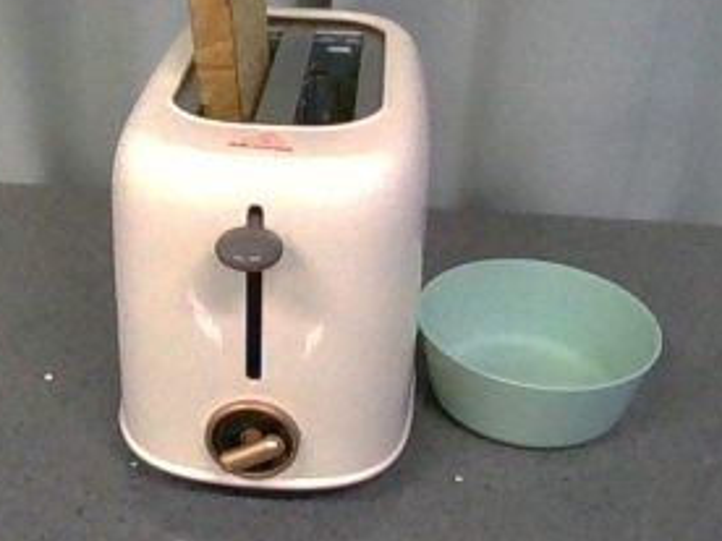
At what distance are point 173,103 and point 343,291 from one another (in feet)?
0.353

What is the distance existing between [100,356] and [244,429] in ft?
0.522

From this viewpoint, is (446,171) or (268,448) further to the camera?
(446,171)

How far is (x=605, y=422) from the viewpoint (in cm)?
50.3

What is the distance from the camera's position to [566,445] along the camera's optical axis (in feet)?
1.655

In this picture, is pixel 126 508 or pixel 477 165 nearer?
pixel 126 508

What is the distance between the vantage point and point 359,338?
0.415m

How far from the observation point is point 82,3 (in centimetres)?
69.0

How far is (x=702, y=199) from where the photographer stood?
75.6cm

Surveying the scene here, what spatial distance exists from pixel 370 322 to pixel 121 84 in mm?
370

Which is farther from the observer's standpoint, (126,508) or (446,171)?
(446,171)

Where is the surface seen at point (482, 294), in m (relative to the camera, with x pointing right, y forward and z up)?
(0.066, 0.581, -0.014)

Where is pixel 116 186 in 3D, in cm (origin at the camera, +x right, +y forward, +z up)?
(-9.5, 40.0, 3.2)

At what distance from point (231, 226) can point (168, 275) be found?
3.6 centimetres

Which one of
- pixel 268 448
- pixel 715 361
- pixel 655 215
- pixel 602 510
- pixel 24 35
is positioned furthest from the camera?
pixel 655 215

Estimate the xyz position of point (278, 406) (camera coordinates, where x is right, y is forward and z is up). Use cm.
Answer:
(-3.4, 42.1, -5.5)

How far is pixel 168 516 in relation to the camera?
0.447 m

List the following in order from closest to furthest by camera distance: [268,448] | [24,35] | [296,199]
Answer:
[296,199]
[268,448]
[24,35]

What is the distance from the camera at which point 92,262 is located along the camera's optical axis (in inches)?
25.59

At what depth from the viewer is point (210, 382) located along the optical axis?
1.373 feet

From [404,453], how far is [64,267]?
0.881 feet

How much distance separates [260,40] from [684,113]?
34.8cm

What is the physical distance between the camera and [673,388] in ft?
1.863
